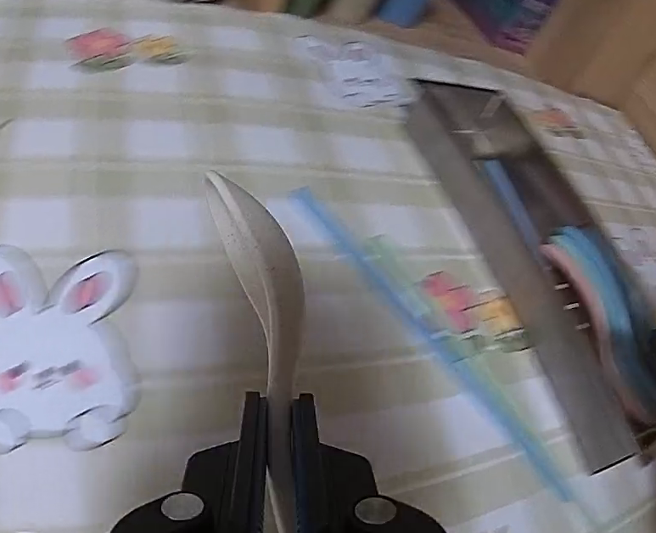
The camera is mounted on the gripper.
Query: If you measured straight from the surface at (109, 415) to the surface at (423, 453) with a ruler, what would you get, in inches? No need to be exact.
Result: 5 inches
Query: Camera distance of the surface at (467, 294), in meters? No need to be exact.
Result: 0.30 meters
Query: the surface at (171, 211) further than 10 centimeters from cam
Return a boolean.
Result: true
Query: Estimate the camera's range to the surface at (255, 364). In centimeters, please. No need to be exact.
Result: 22 centimeters
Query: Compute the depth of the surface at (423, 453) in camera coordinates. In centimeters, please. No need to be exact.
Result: 23 centimeters
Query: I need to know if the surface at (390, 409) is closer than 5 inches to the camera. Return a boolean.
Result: false
